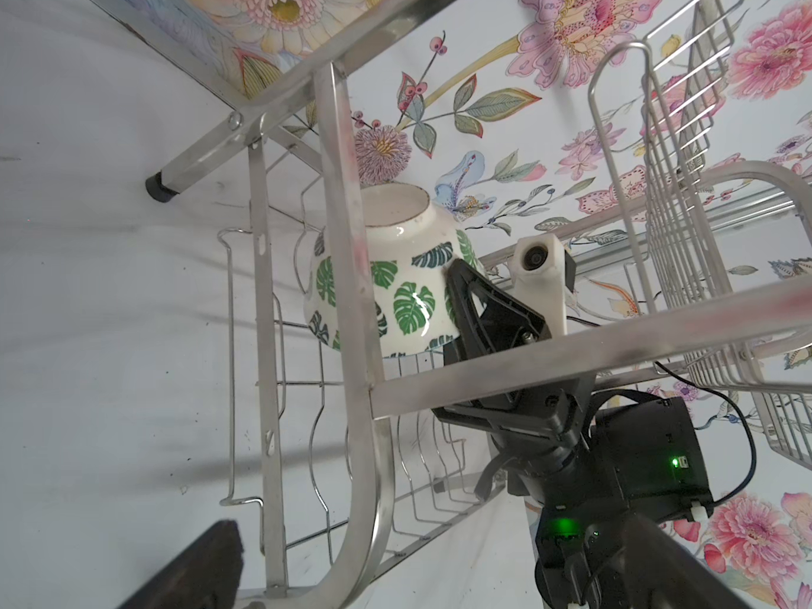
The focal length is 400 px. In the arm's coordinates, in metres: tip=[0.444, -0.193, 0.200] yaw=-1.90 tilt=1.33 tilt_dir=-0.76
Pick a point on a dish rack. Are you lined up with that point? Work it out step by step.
Dish rack: at (713, 326)
Going straight down, the gripper lands at: (49, 584)
Gap right in the image ≈ 0.021 m
Gap up in the image ≈ 0.045 m
Image right, in the arm's axes = (cos(yaw), sin(yaw)) = (cos(-1.90), sin(-1.90)) = (-0.323, -0.946)
Image up, in the arm's axes = (-sin(yaw), cos(yaw)) = (0.946, -0.323)
Move = gap right × image right + gap up × image up = 0.021 × (-0.323, -0.946) + 0.045 × (0.946, -0.323) = (0.036, -0.034) m
Goal = tip + move = (0.444, -0.193) + (0.036, -0.034) = (0.480, -0.227) m
Distance to move = √(0.036² + (-0.034)²) = 0.050 m
Lined up (within 0.02 m)? 0.050 ≥ 0.02, so no
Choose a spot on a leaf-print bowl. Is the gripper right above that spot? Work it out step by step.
Leaf-print bowl: at (417, 242)
Going straight down, the gripper lands at: (49, 584)
Gap right in the image ≈ 0.035 m
Gap up in the image ≈ 0.141 m
Image right, in the arm's axes = (cos(yaw), sin(yaw)) = (cos(-1.90), sin(-1.90)) = (-0.323, -0.946)
Image up, in the arm's axes = (-sin(yaw), cos(yaw)) = (0.946, -0.323)
Move = gap right × image right + gap up × image up = 0.035 × (-0.323, -0.946) + 0.141 × (0.946, -0.323) = (0.122, -0.079) m
Goal = tip + move = (0.444, -0.193) + (0.122, -0.079) = (0.566, -0.272) m
Distance to move = √(0.122² + (-0.079)²) = 0.145 m
Lined up (within 0.02 m)? 0.145 ≥ 0.02, so no
